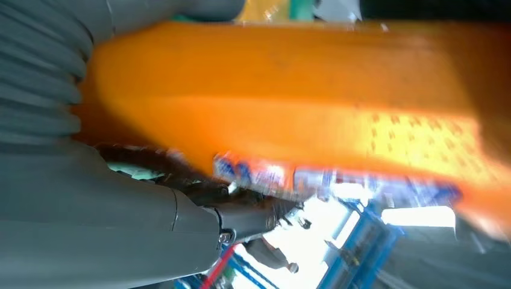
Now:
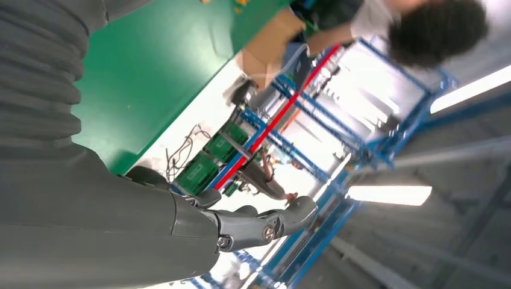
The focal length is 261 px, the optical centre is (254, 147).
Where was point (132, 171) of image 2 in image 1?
hidden
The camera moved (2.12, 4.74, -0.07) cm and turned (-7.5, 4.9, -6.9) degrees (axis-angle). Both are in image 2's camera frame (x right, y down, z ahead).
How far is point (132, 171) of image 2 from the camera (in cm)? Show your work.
Same point in image 1: hidden, so can't triangulate
Depth by eye ≈ 90.5 cm
